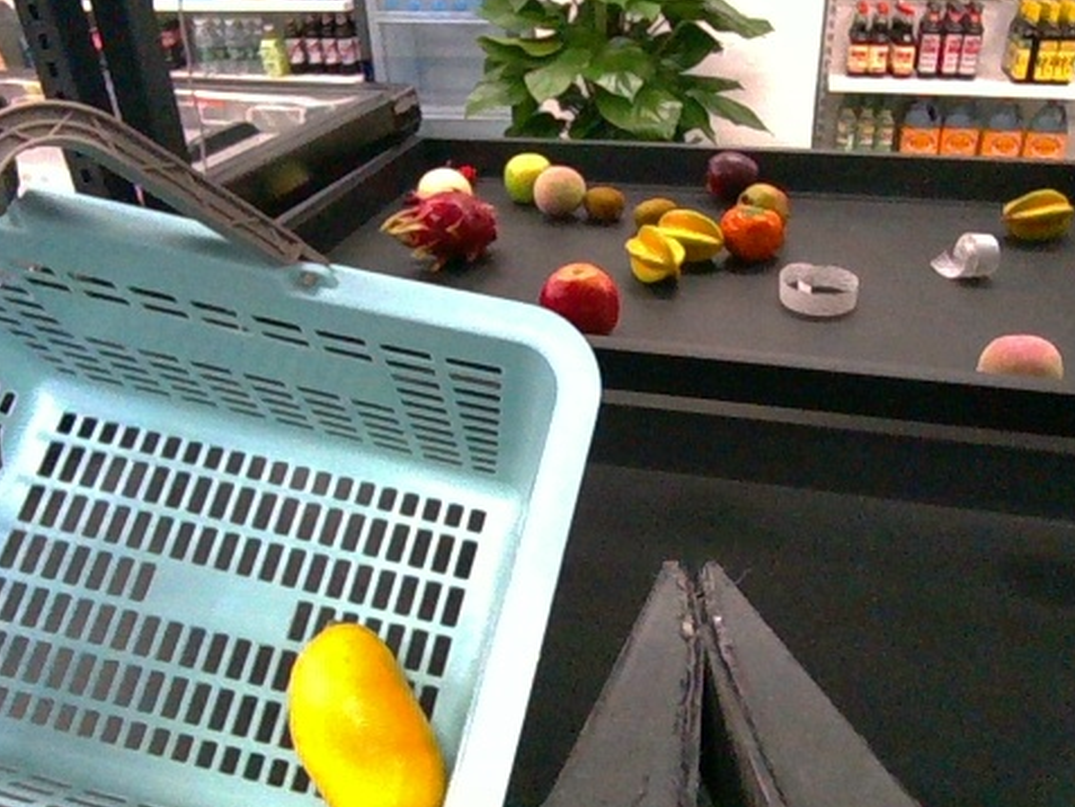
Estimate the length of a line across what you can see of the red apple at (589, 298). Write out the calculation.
Actual size ≈ 9.3 cm
Opposite edges: (552, 275), (619, 317)
Size in pixels = √((619 - 552)² + (317 - 275)²) = 79 px
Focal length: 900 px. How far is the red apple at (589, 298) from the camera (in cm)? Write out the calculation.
Depth = focal length × actual size / size in pixels = 900 × 9.3 / 79 = 105.9 cm
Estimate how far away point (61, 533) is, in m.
0.538
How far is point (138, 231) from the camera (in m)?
0.370
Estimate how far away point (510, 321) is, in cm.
37.8
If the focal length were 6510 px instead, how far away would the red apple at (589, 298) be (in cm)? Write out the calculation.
Depth = focal length × actual size / size in pixels = 6510 × 9.3 / 79 = 766.4 cm
